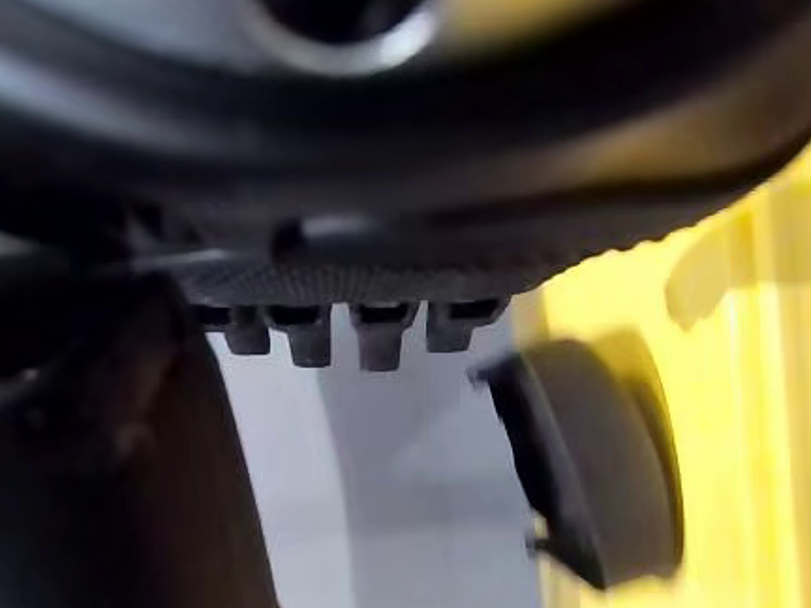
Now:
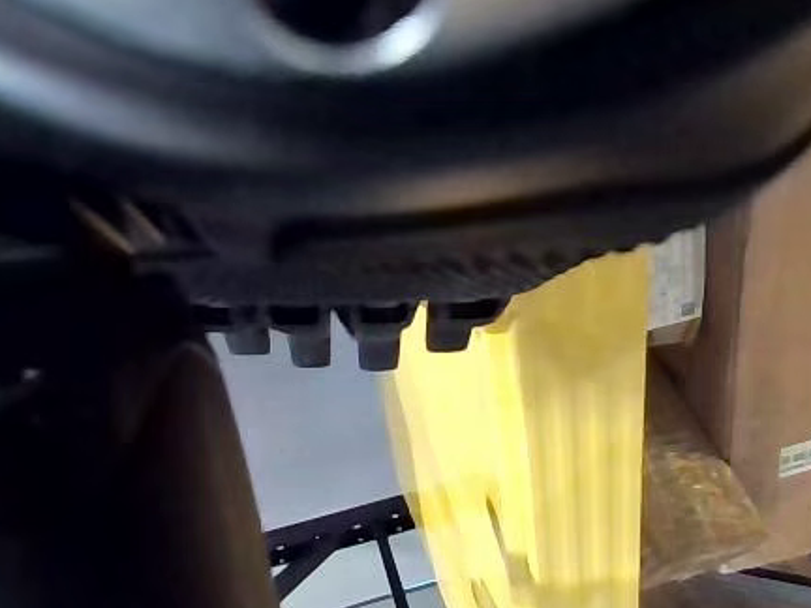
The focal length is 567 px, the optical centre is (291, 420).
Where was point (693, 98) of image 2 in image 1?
on the gripper
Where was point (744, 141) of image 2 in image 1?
on the gripper
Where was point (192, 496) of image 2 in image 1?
on the gripper
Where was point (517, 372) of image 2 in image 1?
out of view
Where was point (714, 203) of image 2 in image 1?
on the gripper
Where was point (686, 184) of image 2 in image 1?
on the gripper
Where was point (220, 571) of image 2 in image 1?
on the gripper
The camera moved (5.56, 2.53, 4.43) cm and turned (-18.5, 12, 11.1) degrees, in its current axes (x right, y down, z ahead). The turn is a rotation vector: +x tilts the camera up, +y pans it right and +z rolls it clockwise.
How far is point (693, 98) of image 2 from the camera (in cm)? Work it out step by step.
Same point in image 1: it moves with the camera, so can't triangulate
Depth ≈ 5.1 cm
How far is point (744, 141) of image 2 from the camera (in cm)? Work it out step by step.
Same point in image 1: it moves with the camera, so can't triangulate
Depth ≈ 5.5 cm
